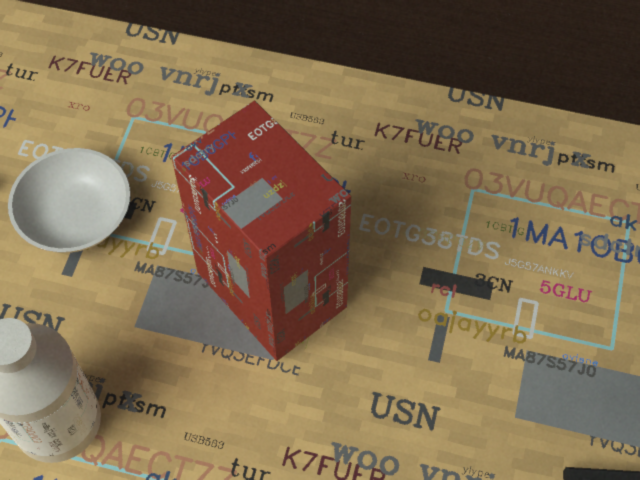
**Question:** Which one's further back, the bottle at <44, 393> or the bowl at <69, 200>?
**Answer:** the bowl

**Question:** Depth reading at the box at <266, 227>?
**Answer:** ~643 mm

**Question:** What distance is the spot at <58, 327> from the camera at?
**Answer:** ~787 mm

